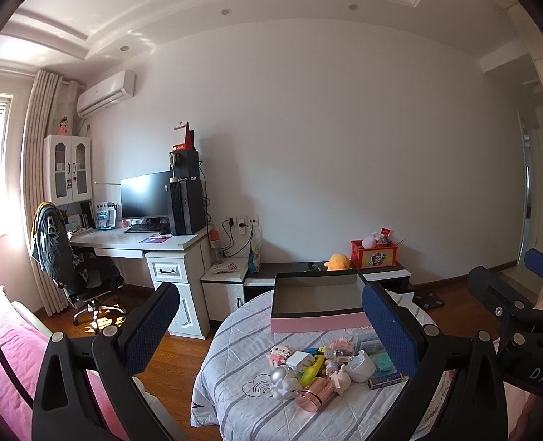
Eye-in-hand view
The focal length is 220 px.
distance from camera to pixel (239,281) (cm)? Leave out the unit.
139
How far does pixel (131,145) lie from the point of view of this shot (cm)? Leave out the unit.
169
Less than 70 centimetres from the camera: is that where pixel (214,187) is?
No
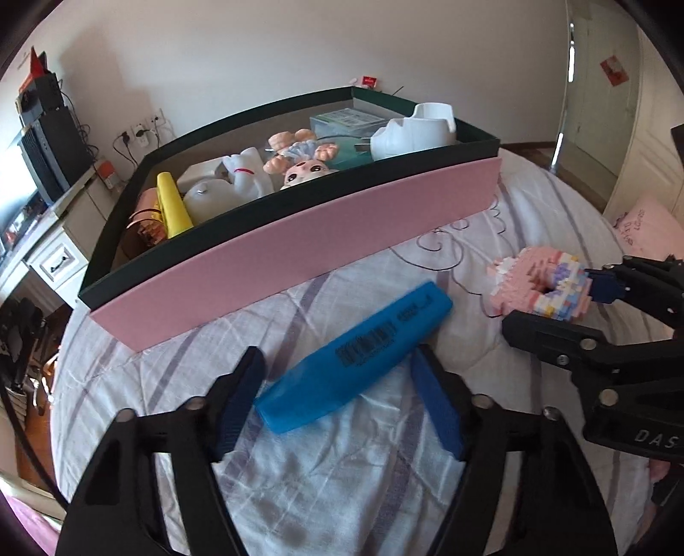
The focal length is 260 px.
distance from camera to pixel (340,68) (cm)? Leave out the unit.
100
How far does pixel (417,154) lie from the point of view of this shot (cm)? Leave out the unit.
12
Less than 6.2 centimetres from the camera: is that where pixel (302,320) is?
No
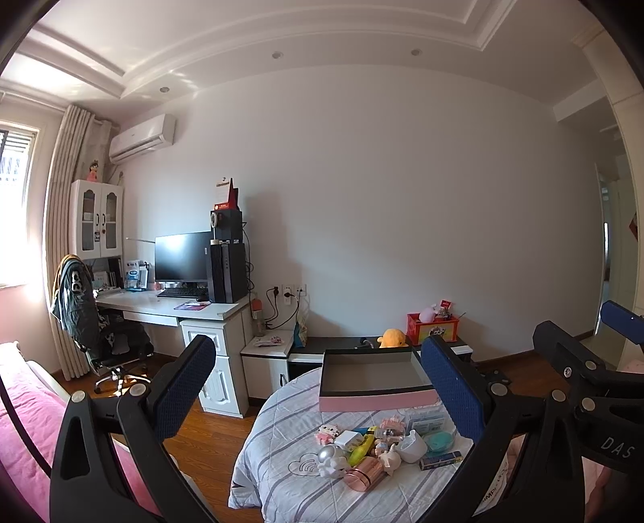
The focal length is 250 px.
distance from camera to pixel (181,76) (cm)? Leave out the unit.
141
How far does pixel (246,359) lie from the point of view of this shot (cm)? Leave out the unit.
142
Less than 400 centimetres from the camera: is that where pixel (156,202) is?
Yes
